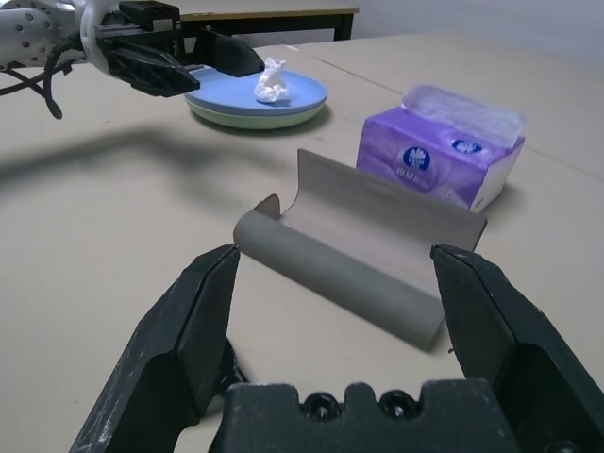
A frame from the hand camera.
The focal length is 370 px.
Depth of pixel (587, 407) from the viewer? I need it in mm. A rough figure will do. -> I'd say 63 millimetres.
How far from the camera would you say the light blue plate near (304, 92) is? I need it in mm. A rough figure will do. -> The camera is 533 millimetres from the light blue plate near (304, 92).
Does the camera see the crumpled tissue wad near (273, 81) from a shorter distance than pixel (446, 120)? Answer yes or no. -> No
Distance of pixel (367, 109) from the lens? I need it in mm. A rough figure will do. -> Pixel (367, 109) sits about 545 millimetres away.
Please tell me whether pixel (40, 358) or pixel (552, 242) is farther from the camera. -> Pixel (552, 242).
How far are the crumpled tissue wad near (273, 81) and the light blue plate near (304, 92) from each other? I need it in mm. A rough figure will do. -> Best guess: 58 millimetres.
